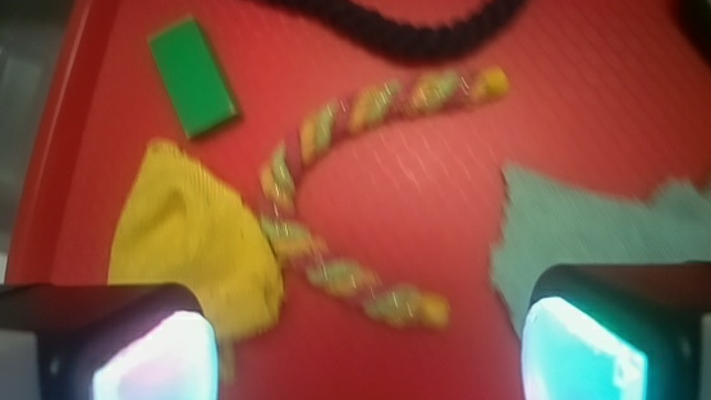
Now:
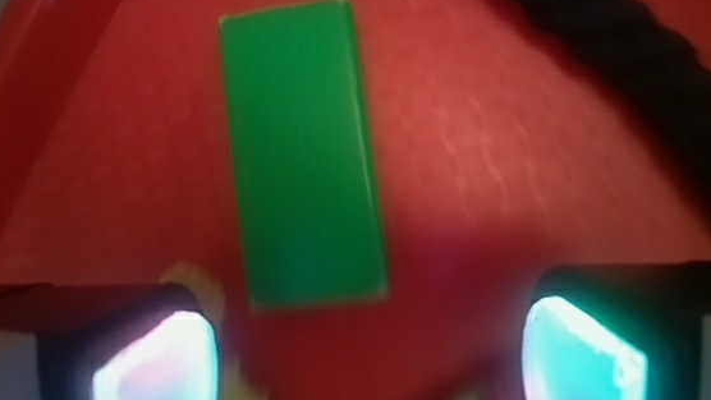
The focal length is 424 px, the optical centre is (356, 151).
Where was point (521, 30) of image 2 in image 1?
[268, 7]
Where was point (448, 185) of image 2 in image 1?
[258, 75]
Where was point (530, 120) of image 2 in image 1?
[282, 39]
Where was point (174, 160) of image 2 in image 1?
[145, 107]
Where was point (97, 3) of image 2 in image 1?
[95, 56]
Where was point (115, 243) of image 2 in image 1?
[128, 152]
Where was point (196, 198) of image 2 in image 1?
[158, 119]
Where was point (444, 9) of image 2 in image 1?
[237, 10]
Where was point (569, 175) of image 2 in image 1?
[304, 53]
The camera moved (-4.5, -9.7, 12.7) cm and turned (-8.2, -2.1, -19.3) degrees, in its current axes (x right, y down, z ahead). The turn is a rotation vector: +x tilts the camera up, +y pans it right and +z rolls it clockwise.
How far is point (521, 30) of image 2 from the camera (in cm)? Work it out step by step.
Same point in image 1: (268, 7)
Lens distortion: small
With the camera's turn undone = (268, 7) rotated by (8.2, 2.1, 19.3) degrees = (345, -83)
Parallax in x = 345 - 521 = -176 px
Pixels from centre = 345 - 356 = -11 px
Depth = (focal length × move right - pixels from centre × move ahead) / parallax = (424 × (-4.5) - (-11) × 12.7) / (-176) = (-1908 - (-139.7)) / (-176) = -1768.3 / (-176) = 10.0 cm
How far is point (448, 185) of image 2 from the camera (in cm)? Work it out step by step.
Same point in image 1: (258, 75)
Lens distortion: small
With the camera's turn undone = (258, 75) rotated by (8.2, 2.1, 19.3) degrees = (312, -15)
Parallax in y = -15 - 185 = -200 px
Pixels from centre = -15 - 151 = -166 px
Depth = (focal length × move down - pixels from centre × move ahead) / parallax = (424 × (-9.7) - (-166) × 12.7) / (-200) = (-4112.8 - (-2108.2)) / (-200) = -2004.6 / (-200) = 10.0 cm
